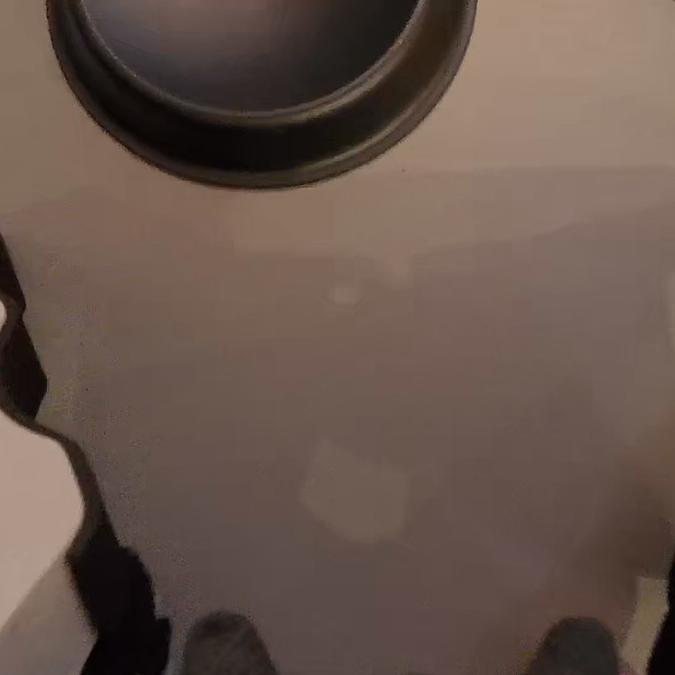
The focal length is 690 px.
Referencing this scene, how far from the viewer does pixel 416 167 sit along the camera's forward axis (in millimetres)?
140

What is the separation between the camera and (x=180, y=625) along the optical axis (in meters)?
0.137

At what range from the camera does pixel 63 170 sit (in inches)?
5.73

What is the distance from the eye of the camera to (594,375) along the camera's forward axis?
0.134 meters
